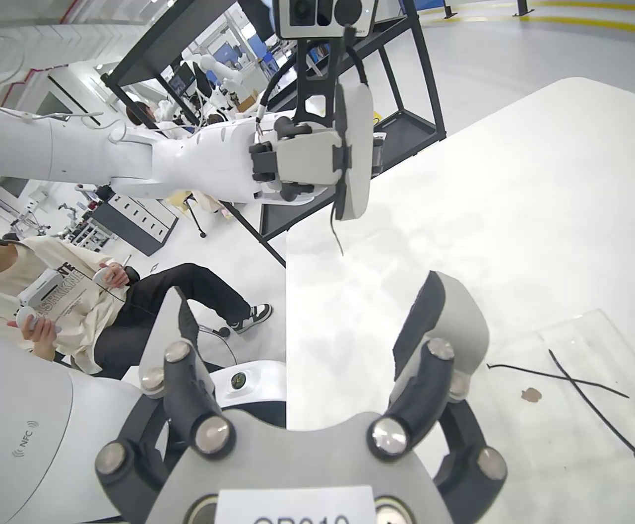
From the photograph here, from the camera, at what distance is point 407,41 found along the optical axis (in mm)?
2814

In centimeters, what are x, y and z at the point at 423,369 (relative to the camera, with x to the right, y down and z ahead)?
(3.4, 2.9, 6.9)

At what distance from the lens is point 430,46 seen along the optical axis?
2.36m

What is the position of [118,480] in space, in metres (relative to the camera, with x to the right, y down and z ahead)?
(-0.048, 0.053, 0.057)

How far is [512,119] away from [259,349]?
1.15 meters

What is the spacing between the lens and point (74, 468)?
26.6 centimetres

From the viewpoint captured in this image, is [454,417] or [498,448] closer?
[454,417]

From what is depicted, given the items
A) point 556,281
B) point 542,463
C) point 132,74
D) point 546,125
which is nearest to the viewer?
point 542,463

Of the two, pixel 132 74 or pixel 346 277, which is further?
pixel 132 74

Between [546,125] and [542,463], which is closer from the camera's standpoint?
[542,463]

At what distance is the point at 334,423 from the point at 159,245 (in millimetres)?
3422

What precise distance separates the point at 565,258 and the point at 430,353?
0.27 metres

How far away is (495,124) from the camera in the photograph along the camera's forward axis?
1.207ft

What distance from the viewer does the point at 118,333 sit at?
2.852 ft

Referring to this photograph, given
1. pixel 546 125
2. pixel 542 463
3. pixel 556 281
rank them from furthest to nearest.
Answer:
pixel 546 125 > pixel 556 281 > pixel 542 463

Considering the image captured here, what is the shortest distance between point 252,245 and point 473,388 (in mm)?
1706

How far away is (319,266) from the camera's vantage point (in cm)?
41.0

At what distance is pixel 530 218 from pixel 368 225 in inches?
8.39

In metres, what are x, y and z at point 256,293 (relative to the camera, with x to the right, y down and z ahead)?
(-0.314, 0.143, 1.408)

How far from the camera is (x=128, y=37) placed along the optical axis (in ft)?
10.67

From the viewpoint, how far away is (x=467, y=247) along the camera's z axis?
0.28 metres

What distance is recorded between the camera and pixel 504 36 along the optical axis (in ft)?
5.60

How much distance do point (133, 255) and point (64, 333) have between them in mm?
2867
